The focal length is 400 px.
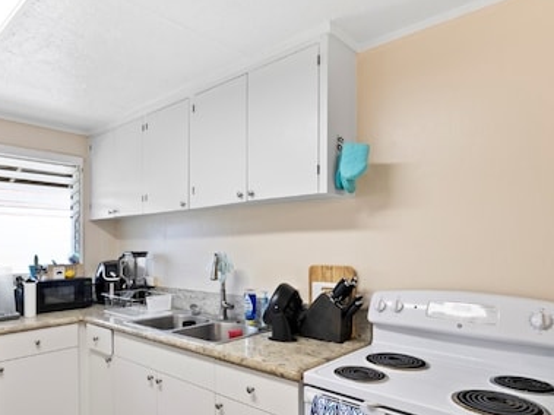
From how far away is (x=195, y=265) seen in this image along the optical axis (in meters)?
2.80

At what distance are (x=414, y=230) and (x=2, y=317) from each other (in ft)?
8.23

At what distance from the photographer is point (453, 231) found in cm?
188

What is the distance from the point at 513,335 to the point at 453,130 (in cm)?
87

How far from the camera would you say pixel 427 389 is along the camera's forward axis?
1.35m

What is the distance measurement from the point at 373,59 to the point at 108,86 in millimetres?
1526

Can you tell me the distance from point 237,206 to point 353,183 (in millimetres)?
825

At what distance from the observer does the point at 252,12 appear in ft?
5.88

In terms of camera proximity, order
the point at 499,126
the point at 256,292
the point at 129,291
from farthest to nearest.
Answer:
1. the point at 129,291
2. the point at 256,292
3. the point at 499,126

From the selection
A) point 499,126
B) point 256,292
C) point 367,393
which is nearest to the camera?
point 367,393

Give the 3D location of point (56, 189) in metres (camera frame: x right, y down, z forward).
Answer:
(-1.82, -0.15, 3.06)

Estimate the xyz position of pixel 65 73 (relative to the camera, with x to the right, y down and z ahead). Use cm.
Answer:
(-122, -76, 220)

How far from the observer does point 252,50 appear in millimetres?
2114

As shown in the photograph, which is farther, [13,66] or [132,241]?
[132,241]

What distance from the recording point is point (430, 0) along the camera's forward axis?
73.3 inches

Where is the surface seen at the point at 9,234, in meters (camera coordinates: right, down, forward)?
(-2.00, 0.20, 2.69)

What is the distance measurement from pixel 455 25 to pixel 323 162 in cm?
79

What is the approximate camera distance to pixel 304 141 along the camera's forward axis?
197 centimetres

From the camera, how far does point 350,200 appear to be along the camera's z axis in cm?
216

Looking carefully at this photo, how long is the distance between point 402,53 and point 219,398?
71.1 inches

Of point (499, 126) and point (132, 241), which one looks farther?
point (132, 241)

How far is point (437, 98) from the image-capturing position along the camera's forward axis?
1969mm
